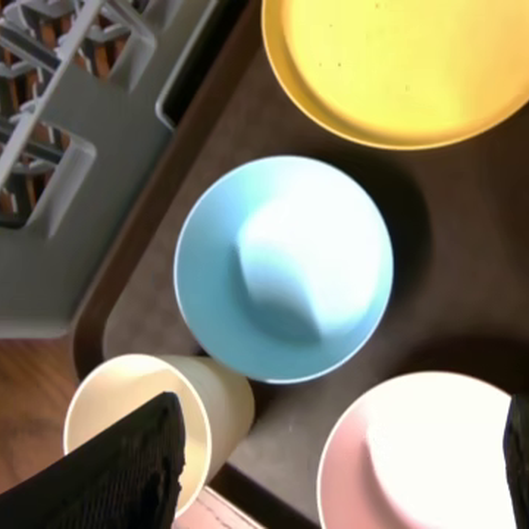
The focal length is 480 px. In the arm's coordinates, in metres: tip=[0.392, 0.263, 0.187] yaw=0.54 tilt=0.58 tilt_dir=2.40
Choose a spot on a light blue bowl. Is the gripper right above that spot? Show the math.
Light blue bowl: pixel (285, 263)
Where the gripper would land: (397, 362)
Error right in the picture ≈ -0.068 m
Error up in the picture ≈ 0.059 m
Picture right, in the arm's axes = (cos(yaw), sin(yaw)) = (cos(0.54), sin(0.54)) = (0.858, 0.514)
Picture up, in the arm's axes = (-sin(yaw), cos(yaw)) = (-0.514, 0.858)
Move = error right * picture right + error up * picture up = -0.068 * (0.858, 0.514) + 0.059 * (-0.514, 0.858) = (-0.089, 0.016) m
Target = tip + move = (0.392, 0.263) + (-0.089, 0.016) = (0.303, 0.279) m
Distance to move = sqrt((-0.089)^2 + 0.016^2) = 0.090 m
Lined up (within 0.02 m)? 0.090 >= 0.02, so no
